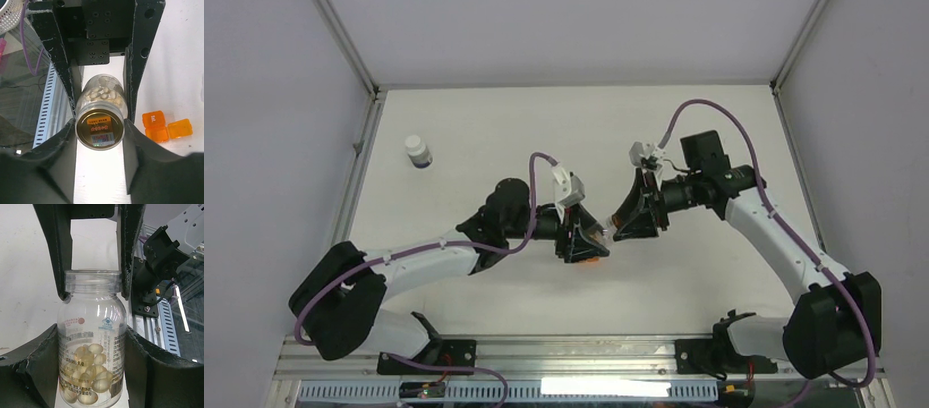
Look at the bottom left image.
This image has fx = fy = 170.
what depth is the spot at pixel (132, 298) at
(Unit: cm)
Close to 41.6 centimetres.
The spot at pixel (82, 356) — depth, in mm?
The spot at pixel (82, 356) sits about 103 millimetres away.
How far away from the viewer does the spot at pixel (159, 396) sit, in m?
That's 0.065 metres.
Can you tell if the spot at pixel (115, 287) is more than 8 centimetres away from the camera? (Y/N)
Y.
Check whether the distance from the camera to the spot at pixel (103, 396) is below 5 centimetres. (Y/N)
N.
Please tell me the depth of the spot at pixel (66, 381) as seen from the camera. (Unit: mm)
Estimated at 110 millimetres.
